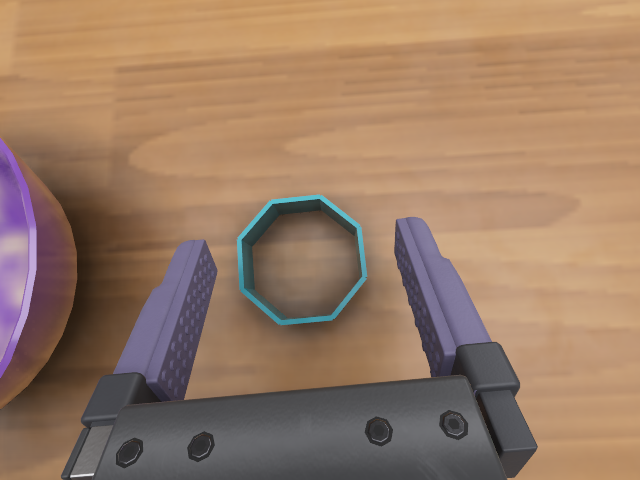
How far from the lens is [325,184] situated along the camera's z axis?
0.177 meters

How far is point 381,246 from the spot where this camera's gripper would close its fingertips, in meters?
0.055

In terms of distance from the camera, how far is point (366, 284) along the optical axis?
16.8 centimetres

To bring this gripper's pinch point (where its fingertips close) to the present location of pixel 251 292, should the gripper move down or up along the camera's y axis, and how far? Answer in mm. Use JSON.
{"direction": "down", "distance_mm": 21}

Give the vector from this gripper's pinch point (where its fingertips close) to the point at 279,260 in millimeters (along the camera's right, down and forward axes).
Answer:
(-14, 8, 41)

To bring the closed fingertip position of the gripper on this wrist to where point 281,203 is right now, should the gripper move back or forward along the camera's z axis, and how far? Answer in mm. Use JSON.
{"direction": "forward", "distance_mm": 27}

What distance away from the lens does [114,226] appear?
17.9 centimetres

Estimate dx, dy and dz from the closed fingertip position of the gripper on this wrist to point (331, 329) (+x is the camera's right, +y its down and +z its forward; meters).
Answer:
(0.012, 0.041, 0.034)

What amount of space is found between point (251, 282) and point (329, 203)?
0.173ft

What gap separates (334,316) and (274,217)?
58 mm

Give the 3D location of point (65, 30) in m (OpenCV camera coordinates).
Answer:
(-0.148, -0.122, 0.201)

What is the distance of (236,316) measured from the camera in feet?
0.551

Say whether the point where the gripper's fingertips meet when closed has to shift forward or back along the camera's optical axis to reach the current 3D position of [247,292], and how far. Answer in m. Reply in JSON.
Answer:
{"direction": "forward", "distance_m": 0.019}

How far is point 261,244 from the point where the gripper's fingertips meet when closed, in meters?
0.049

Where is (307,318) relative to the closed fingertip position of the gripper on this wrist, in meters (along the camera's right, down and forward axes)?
(0.001, 0.031, 0.016)

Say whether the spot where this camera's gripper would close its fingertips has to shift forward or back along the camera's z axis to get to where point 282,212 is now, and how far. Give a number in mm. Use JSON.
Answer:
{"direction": "forward", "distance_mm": 42}

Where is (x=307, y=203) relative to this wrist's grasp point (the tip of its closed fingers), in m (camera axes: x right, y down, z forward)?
(0.001, -0.019, 0.030)

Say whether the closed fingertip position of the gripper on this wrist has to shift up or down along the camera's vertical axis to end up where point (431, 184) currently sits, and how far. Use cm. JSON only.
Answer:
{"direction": "up", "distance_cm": 3.0}

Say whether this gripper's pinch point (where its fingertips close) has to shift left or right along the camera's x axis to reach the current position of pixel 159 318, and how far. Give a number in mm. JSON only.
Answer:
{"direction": "left", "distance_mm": 39}

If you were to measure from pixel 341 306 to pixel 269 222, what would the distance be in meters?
0.056
